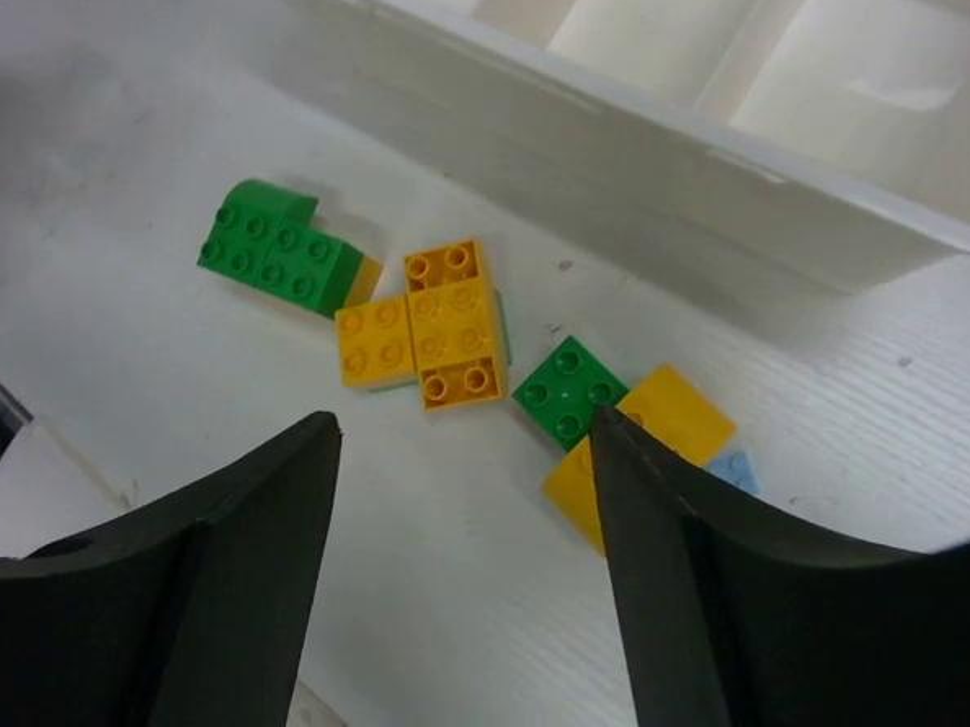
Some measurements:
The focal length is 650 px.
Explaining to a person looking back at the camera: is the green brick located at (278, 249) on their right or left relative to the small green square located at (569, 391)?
right

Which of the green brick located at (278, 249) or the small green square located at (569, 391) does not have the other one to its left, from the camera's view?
the green brick

